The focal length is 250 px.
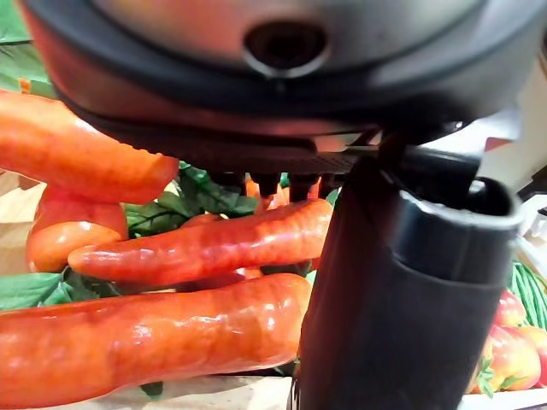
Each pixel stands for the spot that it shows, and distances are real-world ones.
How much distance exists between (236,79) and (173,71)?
1.0cm

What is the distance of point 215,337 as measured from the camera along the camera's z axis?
0.362 feet

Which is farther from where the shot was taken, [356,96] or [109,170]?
[109,170]

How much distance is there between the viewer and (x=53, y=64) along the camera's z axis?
0.045 meters

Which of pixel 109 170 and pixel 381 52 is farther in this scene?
pixel 109 170

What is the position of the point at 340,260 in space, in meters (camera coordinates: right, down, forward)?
(0.013, 0.010, 0.060)

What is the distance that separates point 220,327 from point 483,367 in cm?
24.0

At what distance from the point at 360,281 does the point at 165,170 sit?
0.110 m

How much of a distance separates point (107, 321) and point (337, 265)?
0.086m

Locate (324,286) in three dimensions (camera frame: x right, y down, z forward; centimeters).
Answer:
(1.0, 1.7, 6.6)

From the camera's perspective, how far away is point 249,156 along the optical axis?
0.234 ft

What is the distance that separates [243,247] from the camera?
131mm

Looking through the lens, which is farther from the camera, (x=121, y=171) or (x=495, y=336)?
(x=495, y=336)

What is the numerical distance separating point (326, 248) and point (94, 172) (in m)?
0.107

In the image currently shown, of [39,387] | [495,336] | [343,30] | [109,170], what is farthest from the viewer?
[495,336]

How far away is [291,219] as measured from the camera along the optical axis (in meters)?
0.142

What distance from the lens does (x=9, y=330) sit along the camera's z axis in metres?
0.081

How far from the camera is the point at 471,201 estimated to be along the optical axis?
0.057 meters

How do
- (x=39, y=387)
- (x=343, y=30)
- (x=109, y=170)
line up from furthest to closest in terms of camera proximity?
(x=109, y=170) > (x=39, y=387) > (x=343, y=30)

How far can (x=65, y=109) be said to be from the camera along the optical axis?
0.105 meters

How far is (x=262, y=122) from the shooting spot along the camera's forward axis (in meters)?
0.050

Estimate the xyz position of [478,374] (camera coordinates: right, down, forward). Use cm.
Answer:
(16.3, 13.1, 21.3)
